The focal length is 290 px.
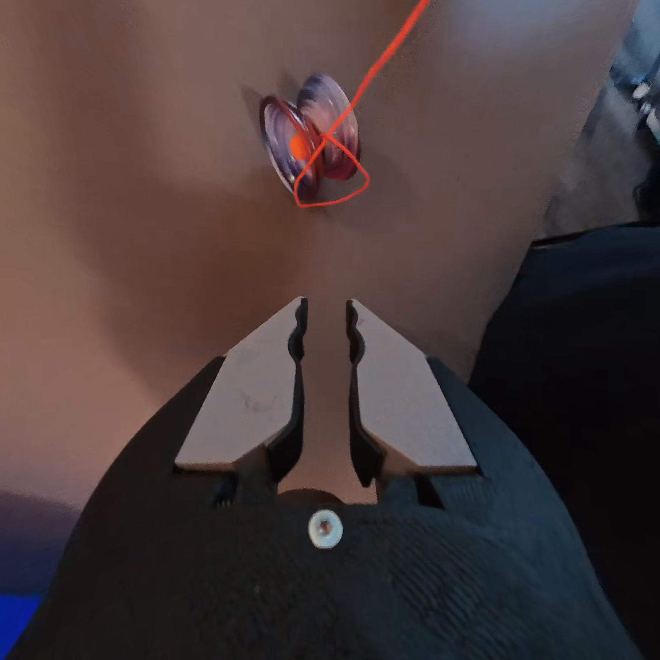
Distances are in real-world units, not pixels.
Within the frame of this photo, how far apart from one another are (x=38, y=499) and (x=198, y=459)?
7.15 inches

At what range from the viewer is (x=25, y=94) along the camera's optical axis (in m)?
0.15

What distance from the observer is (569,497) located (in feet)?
0.63

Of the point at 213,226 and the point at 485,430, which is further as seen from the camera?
the point at 213,226

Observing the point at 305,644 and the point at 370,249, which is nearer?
the point at 305,644

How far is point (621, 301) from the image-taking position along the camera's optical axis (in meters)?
0.21

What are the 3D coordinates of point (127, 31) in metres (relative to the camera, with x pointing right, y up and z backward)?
(-0.113, 0.167, -0.159)

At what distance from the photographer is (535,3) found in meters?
0.26

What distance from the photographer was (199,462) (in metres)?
0.06

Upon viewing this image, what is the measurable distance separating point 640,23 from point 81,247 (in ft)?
8.63

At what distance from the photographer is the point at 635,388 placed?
0.18m

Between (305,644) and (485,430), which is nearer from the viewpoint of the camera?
(305,644)

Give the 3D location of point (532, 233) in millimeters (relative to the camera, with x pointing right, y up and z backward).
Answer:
(198, 95, -282)

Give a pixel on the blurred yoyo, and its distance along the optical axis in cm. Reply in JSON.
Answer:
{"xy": [311, 141], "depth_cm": 17.2}

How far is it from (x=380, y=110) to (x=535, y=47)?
181mm

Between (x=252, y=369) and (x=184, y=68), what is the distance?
197 mm

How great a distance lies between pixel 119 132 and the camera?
162 millimetres

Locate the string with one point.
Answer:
(390,48)

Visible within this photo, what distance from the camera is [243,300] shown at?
19.4 cm
